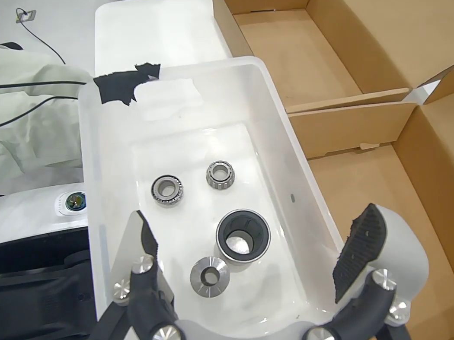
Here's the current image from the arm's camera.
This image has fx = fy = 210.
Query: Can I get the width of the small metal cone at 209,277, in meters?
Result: about 0.037 m
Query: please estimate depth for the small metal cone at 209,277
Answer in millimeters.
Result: about 197 mm
